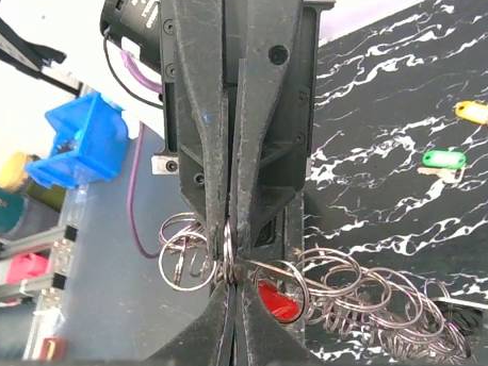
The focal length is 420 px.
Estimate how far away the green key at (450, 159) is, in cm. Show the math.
True span: about 4.8 cm
Endpoints: (423, 158), (465, 161)
Span in pixels = sqrt((465 - 423)^2 + (161 - 158)^2) = 42 px
Depth = focal length * true span / span in pixels = 420 * 4.8 / 42 = 48.0 cm
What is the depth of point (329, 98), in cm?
64.5
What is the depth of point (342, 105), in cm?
62.4
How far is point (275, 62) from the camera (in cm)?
16.2
